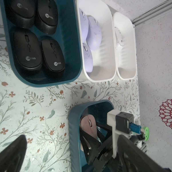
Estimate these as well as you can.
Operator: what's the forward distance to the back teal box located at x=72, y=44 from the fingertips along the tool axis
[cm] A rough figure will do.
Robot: 22
